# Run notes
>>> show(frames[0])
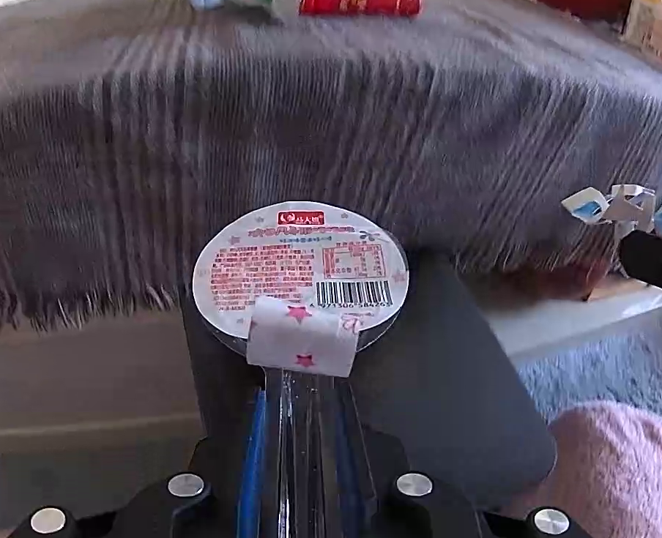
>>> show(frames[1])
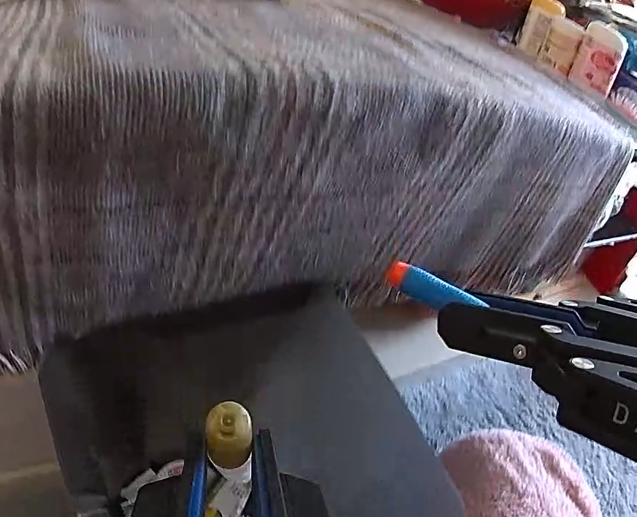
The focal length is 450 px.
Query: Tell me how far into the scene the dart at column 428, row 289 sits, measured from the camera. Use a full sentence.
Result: The dart at column 428, row 289 lies at roughly 7.0 inches from the camera.
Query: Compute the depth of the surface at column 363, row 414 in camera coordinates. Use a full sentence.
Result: Measured from the camera, the surface at column 363, row 414 is 9.4 inches away.
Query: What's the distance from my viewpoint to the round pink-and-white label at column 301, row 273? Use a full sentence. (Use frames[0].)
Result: The round pink-and-white label at column 301, row 273 has a depth from the camera of 5.5 inches.
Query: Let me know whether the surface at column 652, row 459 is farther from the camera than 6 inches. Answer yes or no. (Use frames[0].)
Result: Yes
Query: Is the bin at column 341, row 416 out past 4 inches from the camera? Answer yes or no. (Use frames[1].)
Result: Yes
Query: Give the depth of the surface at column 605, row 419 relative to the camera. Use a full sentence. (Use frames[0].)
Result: In camera coordinates, the surface at column 605, row 419 has a depth of 14.2 inches.
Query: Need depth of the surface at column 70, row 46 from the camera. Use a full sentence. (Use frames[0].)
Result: The image puts the surface at column 70, row 46 at a depth of 8.6 inches.
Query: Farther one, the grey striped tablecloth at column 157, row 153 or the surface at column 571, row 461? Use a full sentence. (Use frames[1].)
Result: Of the grey striped tablecloth at column 157, row 153 and the surface at column 571, row 461, the more distant from the viewpoint is the surface at column 571, row 461.
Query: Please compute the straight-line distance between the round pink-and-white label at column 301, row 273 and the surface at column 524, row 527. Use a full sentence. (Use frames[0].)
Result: Taking depth into account, the round pink-and-white label at column 301, row 273 and the surface at column 524, row 527 are 3.8 inches apart.
